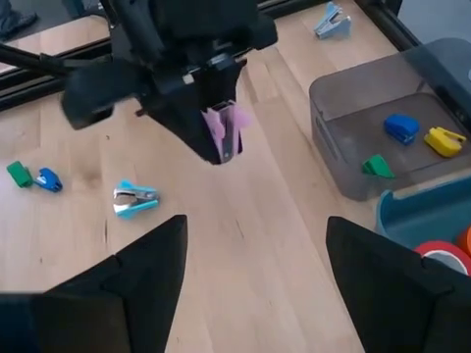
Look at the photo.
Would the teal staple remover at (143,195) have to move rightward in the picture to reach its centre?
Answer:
yes
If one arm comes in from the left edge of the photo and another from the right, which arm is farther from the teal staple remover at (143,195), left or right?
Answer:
right
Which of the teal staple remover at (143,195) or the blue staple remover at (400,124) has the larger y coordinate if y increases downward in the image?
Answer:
the teal staple remover
